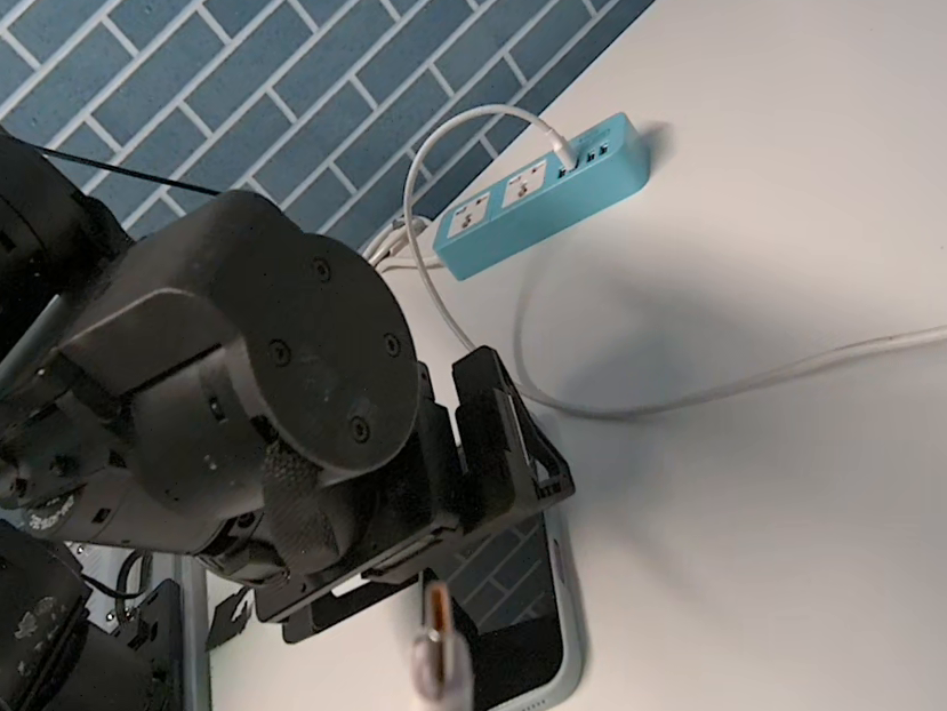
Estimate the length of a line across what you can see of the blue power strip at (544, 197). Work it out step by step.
True size ≈ 16.0 cm
Endpoints: (439, 257), (643, 143)
Size in pixels = √((643 - 439)² + (257 - 143)²) = 234 px
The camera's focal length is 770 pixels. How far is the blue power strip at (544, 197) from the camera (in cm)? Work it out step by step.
Distance = focal length · true size / size in pixels = 770 · 16.0 / 234 = 52.6 cm
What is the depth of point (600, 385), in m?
0.389
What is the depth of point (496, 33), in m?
0.715
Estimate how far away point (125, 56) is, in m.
0.614
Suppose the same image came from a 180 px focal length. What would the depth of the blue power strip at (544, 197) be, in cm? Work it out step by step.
Distance = focal length · true size / size in pixels = 180 · 16.0 / 234 = 12.3 cm
